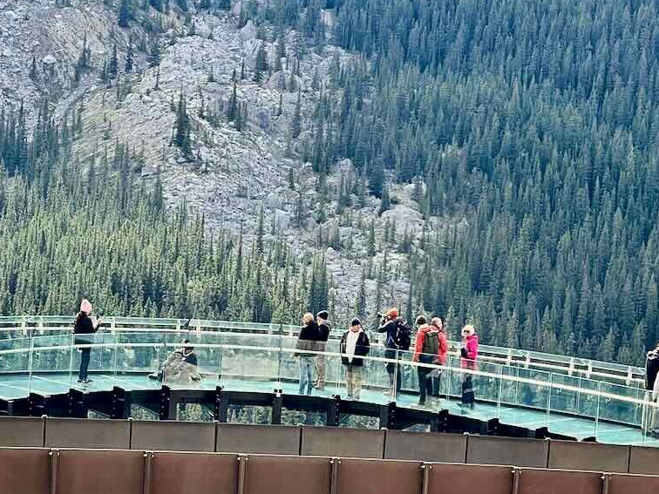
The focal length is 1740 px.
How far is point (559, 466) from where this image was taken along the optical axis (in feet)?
91.9

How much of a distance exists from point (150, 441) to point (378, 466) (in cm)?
359

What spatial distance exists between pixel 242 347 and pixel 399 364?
3.23 meters

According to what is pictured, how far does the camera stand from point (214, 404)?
37.5m

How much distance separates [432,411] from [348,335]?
2.27 metres

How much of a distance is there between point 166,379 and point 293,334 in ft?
39.2

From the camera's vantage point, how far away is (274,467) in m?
26.9

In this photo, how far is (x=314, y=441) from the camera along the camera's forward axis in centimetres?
2742

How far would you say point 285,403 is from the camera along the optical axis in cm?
3524

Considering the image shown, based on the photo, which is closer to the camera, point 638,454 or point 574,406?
point 638,454

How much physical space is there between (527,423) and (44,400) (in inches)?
376

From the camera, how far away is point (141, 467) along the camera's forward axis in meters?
26.6

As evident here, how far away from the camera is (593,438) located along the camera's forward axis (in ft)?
104

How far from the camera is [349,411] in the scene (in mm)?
34689

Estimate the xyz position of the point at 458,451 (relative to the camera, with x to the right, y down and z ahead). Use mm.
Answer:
(2050, 3269, 27788)

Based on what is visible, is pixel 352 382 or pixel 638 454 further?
pixel 352 382

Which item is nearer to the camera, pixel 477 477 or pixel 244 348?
pixel 477 477

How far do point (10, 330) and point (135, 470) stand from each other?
1542cm

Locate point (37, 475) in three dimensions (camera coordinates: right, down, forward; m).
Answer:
(-4.43, 3.46, 26.15)

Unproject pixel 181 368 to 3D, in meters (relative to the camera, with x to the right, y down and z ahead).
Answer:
(-3.05, 2.50, 35.81)

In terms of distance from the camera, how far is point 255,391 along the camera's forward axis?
35.5 m
